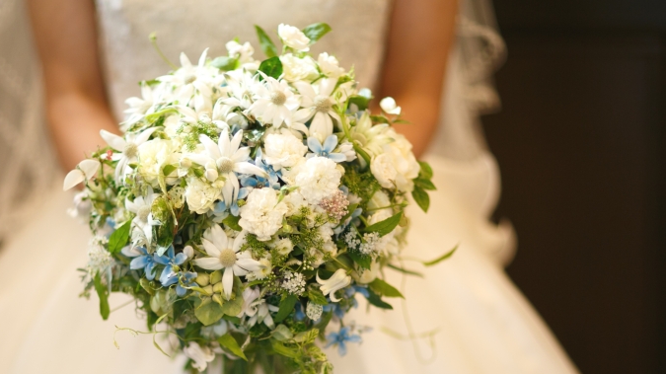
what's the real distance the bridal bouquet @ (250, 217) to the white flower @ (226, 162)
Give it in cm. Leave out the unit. 5.6
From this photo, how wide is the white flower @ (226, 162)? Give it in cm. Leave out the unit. 5.5
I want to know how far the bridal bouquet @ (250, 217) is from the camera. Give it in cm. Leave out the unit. 73.9
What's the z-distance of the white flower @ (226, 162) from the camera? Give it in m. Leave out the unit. 0.755
